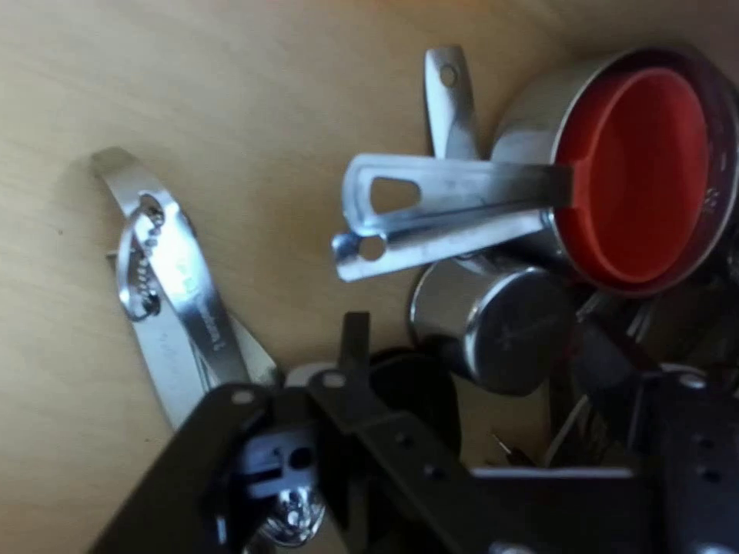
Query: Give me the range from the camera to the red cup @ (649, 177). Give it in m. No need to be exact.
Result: 0.21 m
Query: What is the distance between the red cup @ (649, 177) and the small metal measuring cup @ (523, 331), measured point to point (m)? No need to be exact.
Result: 0.08 m
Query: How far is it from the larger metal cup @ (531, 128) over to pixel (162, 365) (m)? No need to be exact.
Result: 0.14 m
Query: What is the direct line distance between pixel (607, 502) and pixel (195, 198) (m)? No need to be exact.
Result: 0.14 m
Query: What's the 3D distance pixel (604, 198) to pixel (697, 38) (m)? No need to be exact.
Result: 0.06 m
